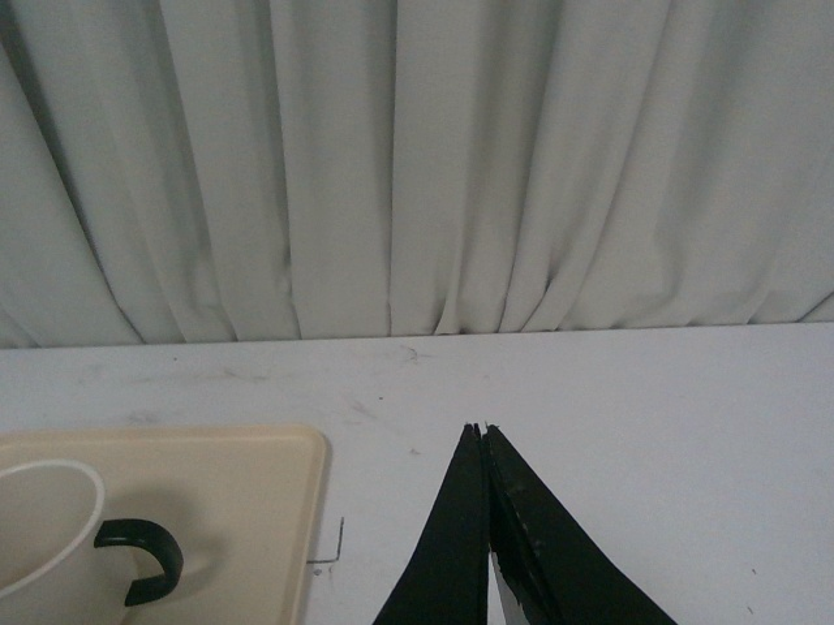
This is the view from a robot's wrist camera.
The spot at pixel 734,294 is 0.049 meters above the work surface.
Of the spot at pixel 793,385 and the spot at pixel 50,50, the spot at pixel 50,50 is higher.
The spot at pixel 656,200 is 0.163 meters above the work surface.
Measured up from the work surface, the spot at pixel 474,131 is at 0.231 meters.
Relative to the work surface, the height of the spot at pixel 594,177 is 0.189 meters.
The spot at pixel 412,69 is 0.279 meters above the work surface.
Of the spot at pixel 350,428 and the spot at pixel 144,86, the spot at pixel 144,86 is higher.
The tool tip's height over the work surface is 0.257 meters.
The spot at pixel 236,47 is 0.296 meters above the work surface.
